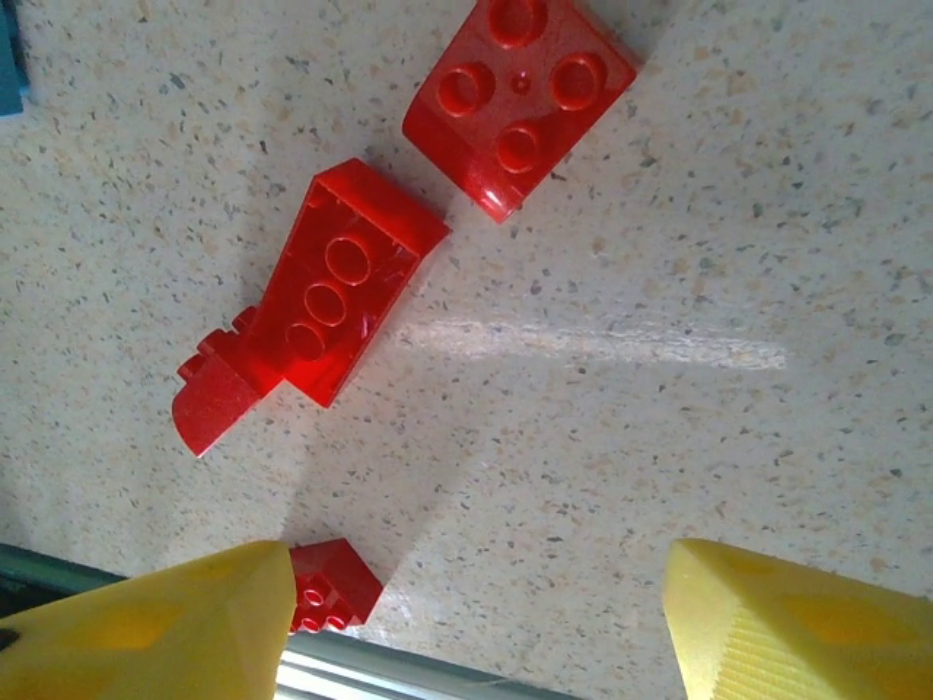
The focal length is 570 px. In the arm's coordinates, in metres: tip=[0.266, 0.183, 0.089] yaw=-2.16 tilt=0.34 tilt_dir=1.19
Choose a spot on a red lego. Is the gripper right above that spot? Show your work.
Red lego: pixel (529, 72)
Spot straight below the gripper: (569, 341)
Error right in the image ≈ -0.009 m
Error up in the image ≈ 0.069 m
Image right, in the arm's axes = (cos(yaw), sin(yaw)) = (cos(-2.16), sin(-2.16)) = (-0.556, -0.831)
Image up, in the arm's axes = (-sin(yaw), cos(yaw)) = (0.831, -0.556)
Move = error right * image right + error up * image up = -0.009 * (-0.556, -0.831) + 0.069 * (0.831, -0.556) = (0.062, -0.031) m
New position = tip + move = (0.266, 0.183) + (0.062, -0.031) = (0.328, 0.152) m
Length of the move = sqrt(0.062^2 + (-0.031)^2) = 0.069 m
Lined up (within 0.02 m)? 0.069 >= 0.02, so no
